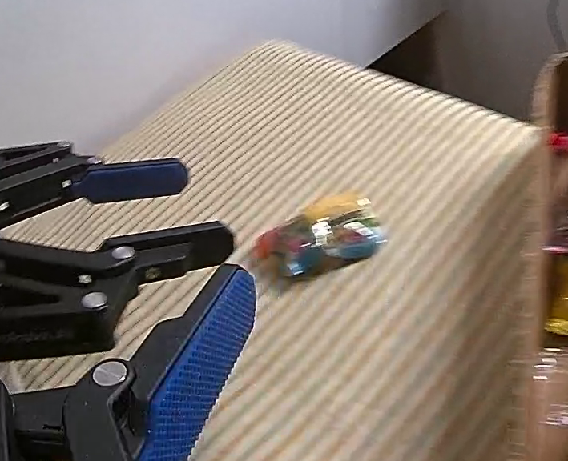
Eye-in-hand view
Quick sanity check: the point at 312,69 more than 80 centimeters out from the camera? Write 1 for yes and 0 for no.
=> 0
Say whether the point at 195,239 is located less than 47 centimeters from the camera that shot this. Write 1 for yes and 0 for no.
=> 1
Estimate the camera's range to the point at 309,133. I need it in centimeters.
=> 35.5 centimeters
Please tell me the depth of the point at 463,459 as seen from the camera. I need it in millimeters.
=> 187 millimeters
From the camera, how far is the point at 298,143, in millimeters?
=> 352 millimeters
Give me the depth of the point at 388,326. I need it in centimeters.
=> 24.1 centimeters
